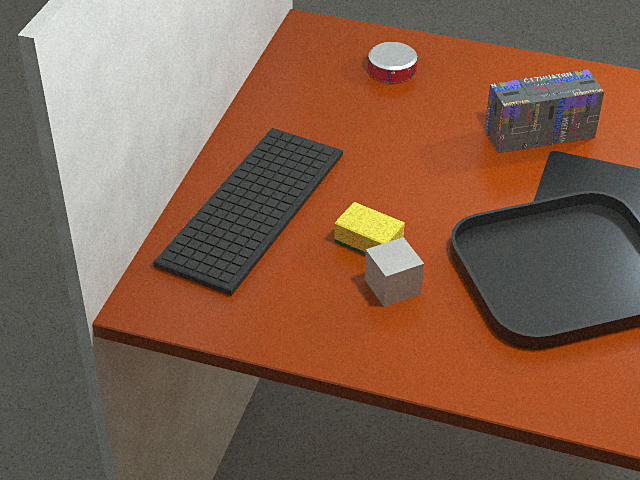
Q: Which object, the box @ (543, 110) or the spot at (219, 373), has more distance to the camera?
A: spot at (219, 373)
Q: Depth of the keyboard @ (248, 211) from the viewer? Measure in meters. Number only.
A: 1.79
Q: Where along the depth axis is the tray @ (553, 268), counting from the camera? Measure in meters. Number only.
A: 1.72
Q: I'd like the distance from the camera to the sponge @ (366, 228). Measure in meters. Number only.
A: 1.73
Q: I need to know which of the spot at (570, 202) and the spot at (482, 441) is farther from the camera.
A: spot at (482, 441)
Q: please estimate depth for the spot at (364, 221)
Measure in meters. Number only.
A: 1.74
